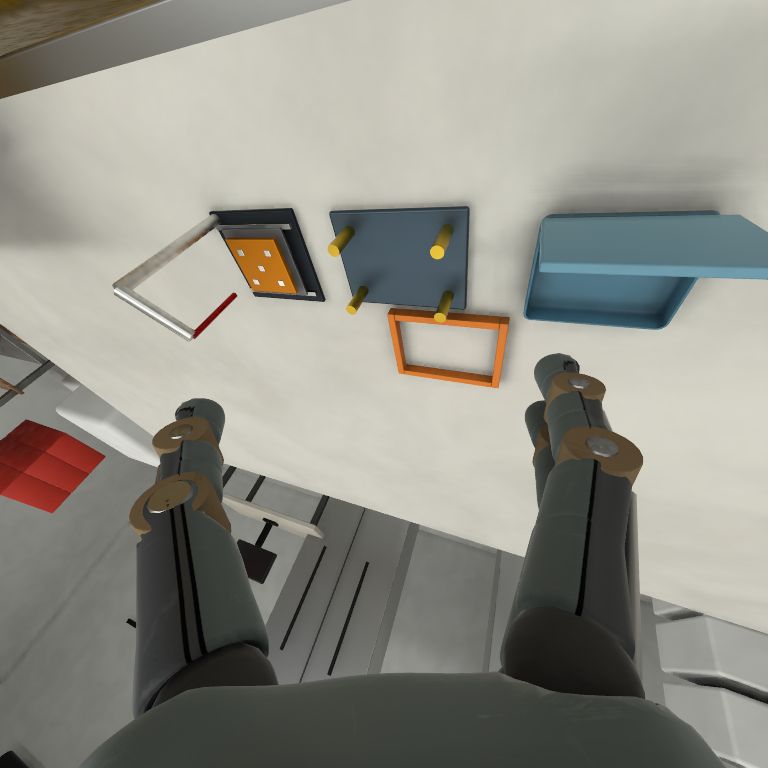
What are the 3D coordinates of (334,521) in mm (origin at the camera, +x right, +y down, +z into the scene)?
(-500, 1389, 3227)

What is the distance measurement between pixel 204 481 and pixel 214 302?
0.683 meters

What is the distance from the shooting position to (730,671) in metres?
1.444

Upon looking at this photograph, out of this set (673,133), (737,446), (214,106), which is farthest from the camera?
(737,446)

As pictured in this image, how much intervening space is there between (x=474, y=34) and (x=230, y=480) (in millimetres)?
6492

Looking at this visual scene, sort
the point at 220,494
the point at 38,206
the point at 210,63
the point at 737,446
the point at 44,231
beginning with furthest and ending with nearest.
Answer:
the point at 44,231 → the point at 38,206 → the point at 737,446 → the point at 210,63 → the point at 220,494

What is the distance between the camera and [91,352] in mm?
1132

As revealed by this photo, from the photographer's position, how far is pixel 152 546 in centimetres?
6.4

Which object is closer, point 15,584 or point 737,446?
point 737,446

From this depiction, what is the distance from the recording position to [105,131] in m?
0.441

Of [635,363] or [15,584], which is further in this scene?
[15,584]

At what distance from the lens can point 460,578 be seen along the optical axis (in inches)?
165.40

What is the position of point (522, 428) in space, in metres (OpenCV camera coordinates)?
(0.275, 0.088, 0.633)

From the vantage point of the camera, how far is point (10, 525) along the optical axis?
4.155 meters

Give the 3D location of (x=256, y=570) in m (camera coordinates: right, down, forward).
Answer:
(-1.229, 1.797, 3.078)

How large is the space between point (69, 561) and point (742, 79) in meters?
7.396

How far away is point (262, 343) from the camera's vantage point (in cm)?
71.5

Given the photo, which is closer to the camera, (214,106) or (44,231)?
(214,106)

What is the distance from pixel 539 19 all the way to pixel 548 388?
12.61 inches

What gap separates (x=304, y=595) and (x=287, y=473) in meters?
1.931

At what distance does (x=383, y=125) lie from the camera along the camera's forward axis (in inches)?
12.89

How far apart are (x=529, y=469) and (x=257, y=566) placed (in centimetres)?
323.9

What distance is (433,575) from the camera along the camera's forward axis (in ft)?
14.022
